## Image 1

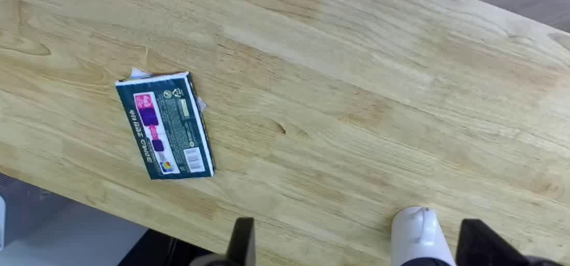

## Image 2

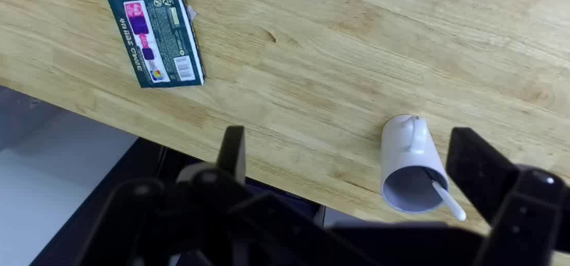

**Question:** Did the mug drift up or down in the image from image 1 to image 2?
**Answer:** up

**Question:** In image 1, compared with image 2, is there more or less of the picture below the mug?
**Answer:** less

